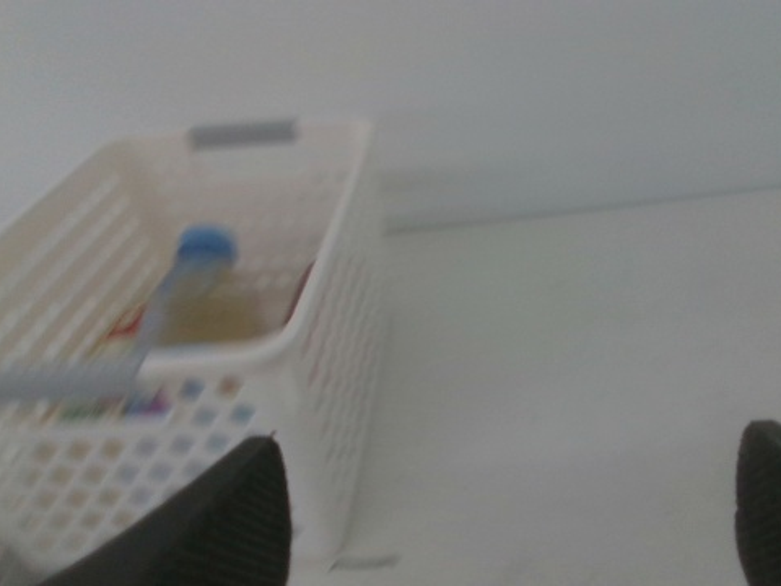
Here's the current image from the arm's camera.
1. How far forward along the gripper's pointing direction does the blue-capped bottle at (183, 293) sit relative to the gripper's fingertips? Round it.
about 33 cm
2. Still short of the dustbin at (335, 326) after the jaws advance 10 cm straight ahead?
yes
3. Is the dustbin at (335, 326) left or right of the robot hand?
left
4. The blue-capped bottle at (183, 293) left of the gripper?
yes
